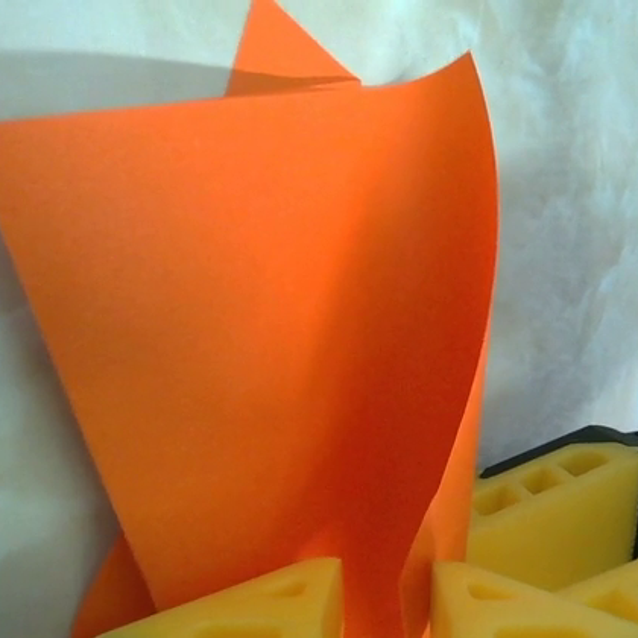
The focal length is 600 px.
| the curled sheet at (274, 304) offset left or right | left 17 millimeters |
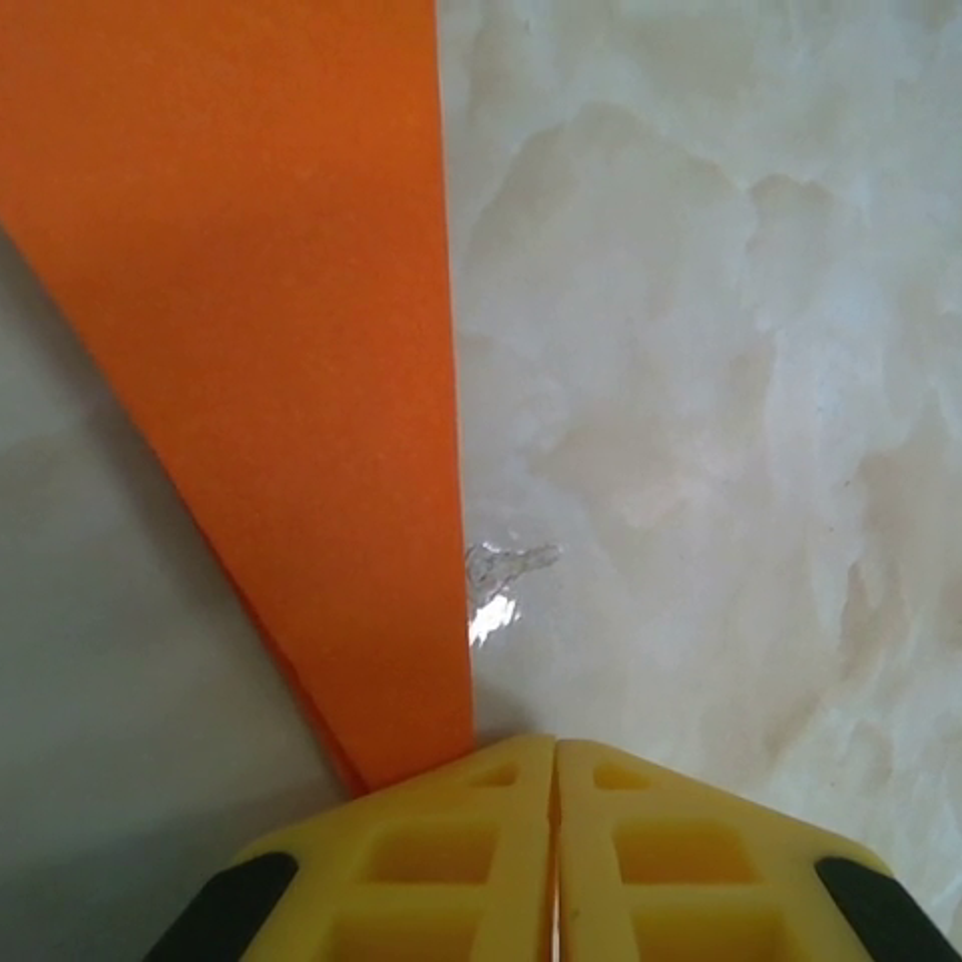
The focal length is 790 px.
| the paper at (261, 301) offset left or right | left 25 millimeters |
